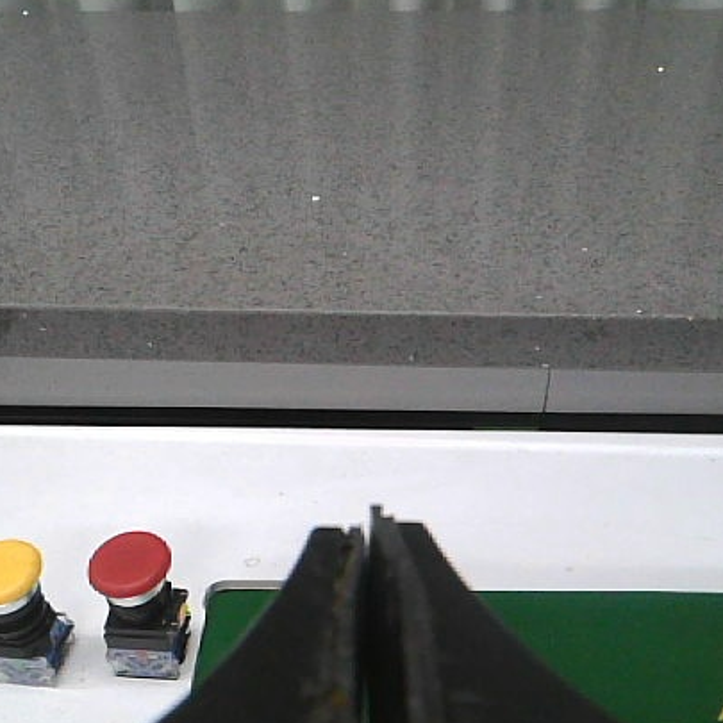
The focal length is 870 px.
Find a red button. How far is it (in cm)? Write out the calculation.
Location: (132, 561)
Edge pixels: (90, 565), (168, 565)
Apparent span = 168 - 90 = 78 px
Actual span ≈ 3.7 cm
Depth = focal length * actual span / apparent span = 870 * 3.7 / 78 = 41.3 cm
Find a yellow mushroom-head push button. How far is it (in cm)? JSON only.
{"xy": [22, 634], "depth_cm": 42.9}
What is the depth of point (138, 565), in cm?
41.7
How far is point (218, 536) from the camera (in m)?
0.525
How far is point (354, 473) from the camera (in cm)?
56.3
